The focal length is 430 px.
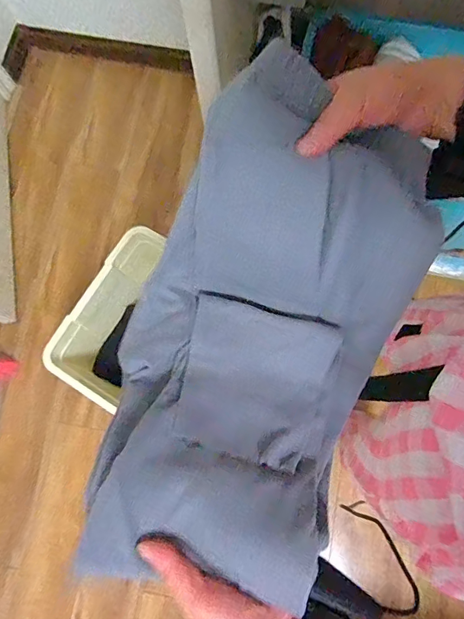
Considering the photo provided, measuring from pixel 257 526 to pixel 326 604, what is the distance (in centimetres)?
8.3

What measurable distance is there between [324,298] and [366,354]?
6.4 centimetres

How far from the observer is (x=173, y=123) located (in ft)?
5.21

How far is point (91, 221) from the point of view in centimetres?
154.4

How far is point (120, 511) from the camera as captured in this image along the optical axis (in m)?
0.31

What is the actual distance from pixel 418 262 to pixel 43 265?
4.544 ft

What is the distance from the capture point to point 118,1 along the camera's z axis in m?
1.50

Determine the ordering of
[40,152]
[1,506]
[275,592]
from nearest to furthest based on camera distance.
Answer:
[275,592] → [1,506] → [40,152]

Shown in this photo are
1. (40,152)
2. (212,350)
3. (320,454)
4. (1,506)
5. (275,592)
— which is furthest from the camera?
(40,152)

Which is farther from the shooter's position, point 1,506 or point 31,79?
point 31,79

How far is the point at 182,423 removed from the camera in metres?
0.35

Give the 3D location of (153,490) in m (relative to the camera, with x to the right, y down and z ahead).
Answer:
(-0.058, 0.135, 0.323)

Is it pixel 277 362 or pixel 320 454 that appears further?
pixel 277 362

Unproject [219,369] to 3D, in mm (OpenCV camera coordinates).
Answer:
(-10, 55, 395)

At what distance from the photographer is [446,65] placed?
32.2 centimetres

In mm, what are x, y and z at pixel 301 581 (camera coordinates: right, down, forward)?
(50, 197, 302)

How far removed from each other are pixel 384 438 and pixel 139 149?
4.412 feet

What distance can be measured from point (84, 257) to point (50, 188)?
259 mm

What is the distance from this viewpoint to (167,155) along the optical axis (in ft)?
5.03

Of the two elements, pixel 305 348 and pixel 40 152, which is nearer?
pixel 305 348

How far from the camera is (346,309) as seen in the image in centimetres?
38.9

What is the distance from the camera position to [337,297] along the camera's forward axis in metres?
0.39

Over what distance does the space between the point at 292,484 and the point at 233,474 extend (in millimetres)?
47
